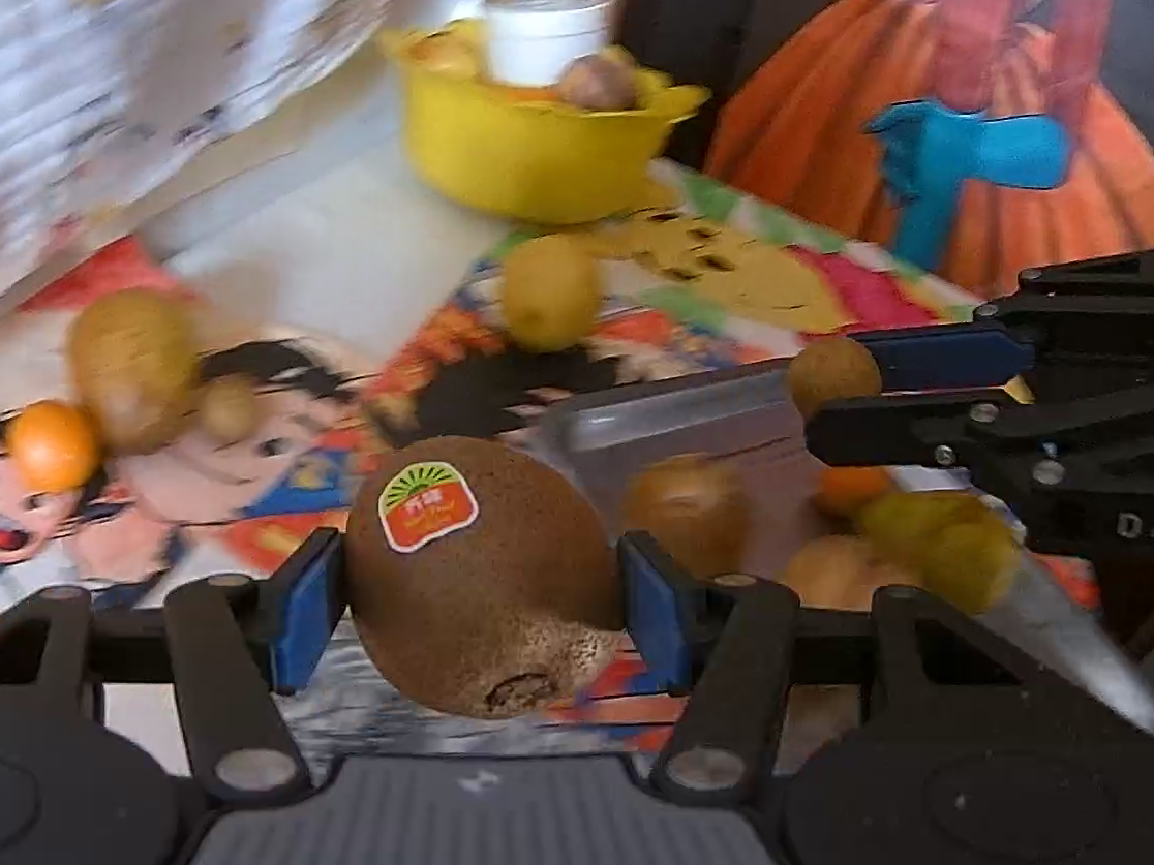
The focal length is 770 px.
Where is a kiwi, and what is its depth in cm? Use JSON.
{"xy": [500, 616], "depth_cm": 12.9}
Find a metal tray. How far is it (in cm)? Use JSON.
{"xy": [735, 415], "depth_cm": 36.2}
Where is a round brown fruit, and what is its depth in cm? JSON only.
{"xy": [690, 503], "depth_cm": 25.4}
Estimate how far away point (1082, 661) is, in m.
0.241
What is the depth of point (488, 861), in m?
0.047
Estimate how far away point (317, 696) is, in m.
0.204
